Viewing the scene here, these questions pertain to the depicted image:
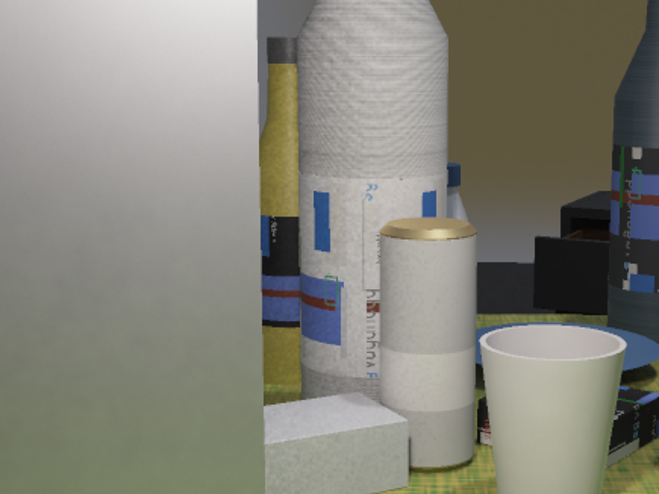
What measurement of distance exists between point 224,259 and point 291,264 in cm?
47.9

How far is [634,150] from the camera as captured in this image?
94.7cm

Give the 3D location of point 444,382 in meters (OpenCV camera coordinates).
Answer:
(0.061, 0.073, 0.680)

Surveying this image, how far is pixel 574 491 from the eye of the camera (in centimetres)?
61.5

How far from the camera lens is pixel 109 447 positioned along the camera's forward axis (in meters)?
0.377

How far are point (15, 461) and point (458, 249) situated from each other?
34.1 cm

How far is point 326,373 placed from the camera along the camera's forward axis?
746 mm

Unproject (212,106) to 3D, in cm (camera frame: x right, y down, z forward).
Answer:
(-3.3, -3.9, 36.4)

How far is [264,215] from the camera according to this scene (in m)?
0.851

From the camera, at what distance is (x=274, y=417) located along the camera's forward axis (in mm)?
672

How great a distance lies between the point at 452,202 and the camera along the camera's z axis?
0.810 metres

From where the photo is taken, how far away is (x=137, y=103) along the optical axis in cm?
36.1

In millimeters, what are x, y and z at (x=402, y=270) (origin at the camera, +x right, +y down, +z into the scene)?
(38, 12, 674)

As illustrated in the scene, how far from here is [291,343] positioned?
861 millimetres
